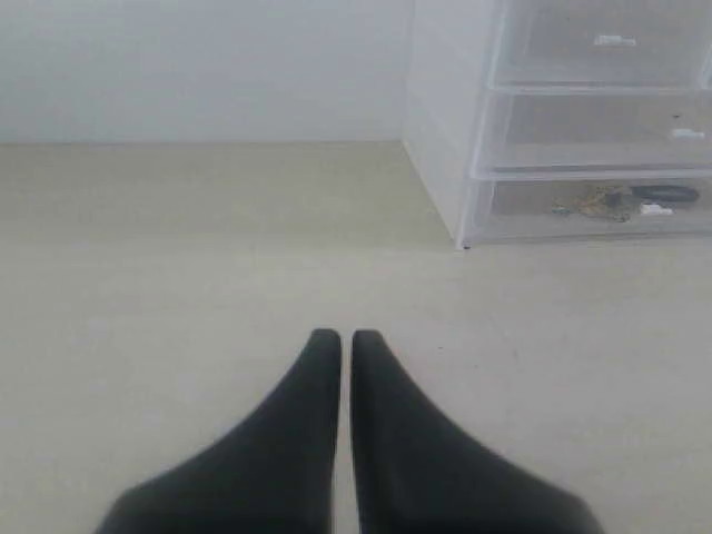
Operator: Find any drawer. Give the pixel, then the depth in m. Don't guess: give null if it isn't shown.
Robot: column 534, row 211, 0.49 m
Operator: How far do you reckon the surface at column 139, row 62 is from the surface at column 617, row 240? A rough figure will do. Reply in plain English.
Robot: Approximately 0.52 m.
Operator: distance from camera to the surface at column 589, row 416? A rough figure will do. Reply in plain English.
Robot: The surface at column 589, row 416 sits about 0.34 m away.
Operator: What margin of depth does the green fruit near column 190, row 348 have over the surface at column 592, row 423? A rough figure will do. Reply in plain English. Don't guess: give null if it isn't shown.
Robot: null
